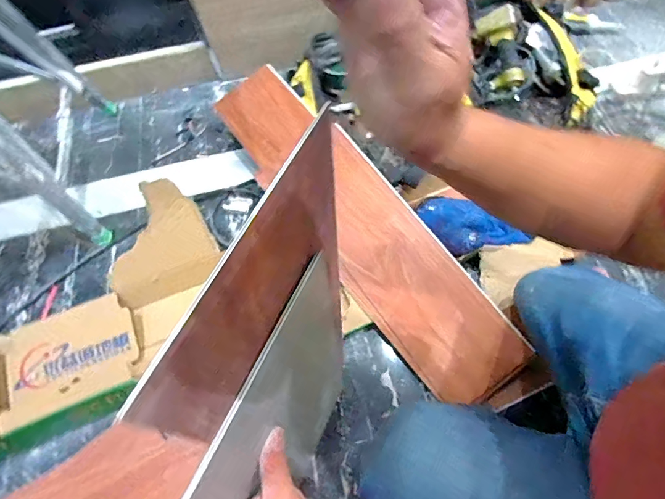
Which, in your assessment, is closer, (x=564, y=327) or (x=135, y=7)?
(x=564, y=327)

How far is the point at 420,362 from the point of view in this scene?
0.78m

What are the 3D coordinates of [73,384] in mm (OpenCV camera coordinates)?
(-492, 258, 819)

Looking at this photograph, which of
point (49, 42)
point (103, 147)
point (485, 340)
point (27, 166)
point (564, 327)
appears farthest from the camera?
point (103, 147)

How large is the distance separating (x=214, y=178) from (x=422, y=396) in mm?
776

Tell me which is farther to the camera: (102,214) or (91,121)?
(91,121)

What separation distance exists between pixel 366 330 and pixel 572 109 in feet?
2.37

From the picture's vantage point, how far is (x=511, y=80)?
0.96 metres

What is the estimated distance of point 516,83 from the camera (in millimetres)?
962

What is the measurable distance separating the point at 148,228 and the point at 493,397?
2.523 feet

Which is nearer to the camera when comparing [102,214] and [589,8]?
[102,214]

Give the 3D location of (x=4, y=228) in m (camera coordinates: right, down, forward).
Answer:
(-0.834, -0.055, 1.091)

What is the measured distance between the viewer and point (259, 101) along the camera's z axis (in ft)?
3.56

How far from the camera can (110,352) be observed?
2.804 feet

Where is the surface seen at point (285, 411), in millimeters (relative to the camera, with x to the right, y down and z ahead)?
(-83, 297, 767)

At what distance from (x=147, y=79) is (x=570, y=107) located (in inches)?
47.18

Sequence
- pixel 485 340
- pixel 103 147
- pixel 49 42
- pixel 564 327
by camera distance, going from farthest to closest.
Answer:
pixel 103 147, pixel 49 42, pixel 485 340, pixel 564 327

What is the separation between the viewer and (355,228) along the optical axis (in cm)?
90.3

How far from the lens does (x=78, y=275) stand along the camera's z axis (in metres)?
1.00

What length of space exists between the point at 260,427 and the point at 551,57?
43.26 inches

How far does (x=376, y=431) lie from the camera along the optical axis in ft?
2.50

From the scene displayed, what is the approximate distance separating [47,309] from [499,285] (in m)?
1.01

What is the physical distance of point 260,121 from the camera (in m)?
1.06
